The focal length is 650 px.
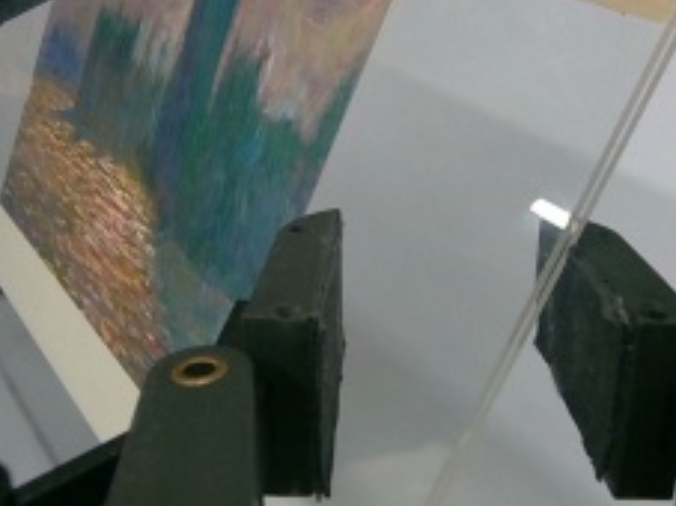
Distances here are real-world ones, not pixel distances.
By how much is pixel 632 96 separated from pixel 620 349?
3.2cm

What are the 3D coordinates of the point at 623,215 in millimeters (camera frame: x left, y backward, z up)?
(-124, -270, 16)

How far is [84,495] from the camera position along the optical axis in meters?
0.067

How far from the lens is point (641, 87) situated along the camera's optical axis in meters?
0.079

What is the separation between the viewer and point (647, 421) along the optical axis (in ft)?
0.245

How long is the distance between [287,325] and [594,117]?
0.157 feet

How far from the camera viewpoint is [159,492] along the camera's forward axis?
5.4cm

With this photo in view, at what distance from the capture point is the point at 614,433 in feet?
0.252

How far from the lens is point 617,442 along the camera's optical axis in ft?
0.251

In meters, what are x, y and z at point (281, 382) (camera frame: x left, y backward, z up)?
(0.006, -0.073, -0.014)

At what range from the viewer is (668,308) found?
0.242ft

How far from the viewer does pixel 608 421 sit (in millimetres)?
77

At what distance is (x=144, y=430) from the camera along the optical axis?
6.3 cm

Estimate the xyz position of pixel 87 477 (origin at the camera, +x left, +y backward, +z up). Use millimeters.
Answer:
(25, -67, -22)
